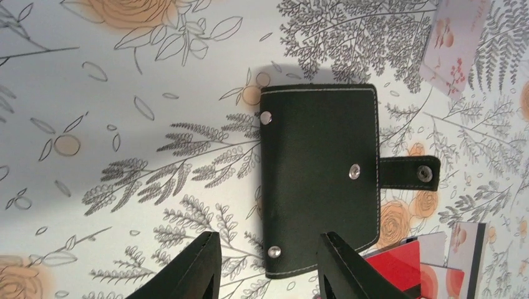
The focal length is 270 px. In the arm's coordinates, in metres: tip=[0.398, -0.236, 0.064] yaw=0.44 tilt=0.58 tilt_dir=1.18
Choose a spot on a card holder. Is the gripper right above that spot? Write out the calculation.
Card holder: pixel (325, 171)
Spot straight below the gripper: (226, 207)
Error right in the image ≈ 0.054 m
Error up in the image ≈ 0.018 m
Image right, in the arm's axes = (cos(yaw), sin(yaw)) = (cos(0.44), sin(0.44)) = (0.905, 0.426)
Image up, in the arm's axes = (-sin(yaw), cos(yaw)) = (-0.426, 0.905)
Move = error right * image right + error up * image up = 0.054 * (0.905, 0.426) + 0.018 * (-0.426, 0.905) = (0.041, 0.039) m
Goal = tip + move = (0.398, -0.236) + (0.041, 0.039) = (0.439, -0.197) m
Distance to move = sqrt(0.041^2 + 0.039^2) = 0.057 m
Lined up (within 0.02 m)? 0.057 >= 0.02, so no
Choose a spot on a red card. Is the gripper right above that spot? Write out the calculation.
Red card: pixel (395, 263)
Spot straight below the gripper: (226, 207)
Error right in the image ≈ 0.128 m
Error up in the image ≈ -0.058 m
Image right, in the arm's axes = (cos(yaw), sin(yaw)) = (cos(0.44), sin(0.44)) = (0.905, 0.426)
Image up, in the arm's axes = (-sin(yaw), cos(yaw)) = (-0.426, 0.905)
Move = error right * image right + error up * image up = 0.128 * (0.905, 0.426) + (-0.058) * (-0.426, 0.905) = (0.141, 0.002) m
Goal = tip + move = (0.398, -0.236) + (0.141, 0.002) = (0.539, -0.234) m
Distance to move = sqrt(0.141^2 + 0.002^2) = 0.141 m
Lined up (within 0.02 m)? 0.141 >= 0.02, so no
